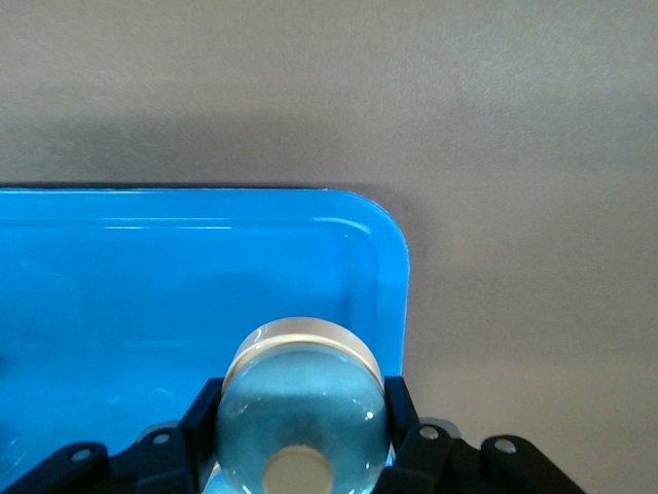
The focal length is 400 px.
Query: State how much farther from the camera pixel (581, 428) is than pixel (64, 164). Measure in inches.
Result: 2.3in farther.
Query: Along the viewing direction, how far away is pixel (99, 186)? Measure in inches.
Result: I'd estimate 7.8in.
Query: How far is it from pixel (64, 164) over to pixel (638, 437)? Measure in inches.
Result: ~14.8in
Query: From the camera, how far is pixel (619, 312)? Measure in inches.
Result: Its depth is about 8.9in.
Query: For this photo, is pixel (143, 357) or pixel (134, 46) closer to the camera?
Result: Pixel (134, 46) is nearer the lens.
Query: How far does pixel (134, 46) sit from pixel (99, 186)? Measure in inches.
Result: The distance is about 2.7in.
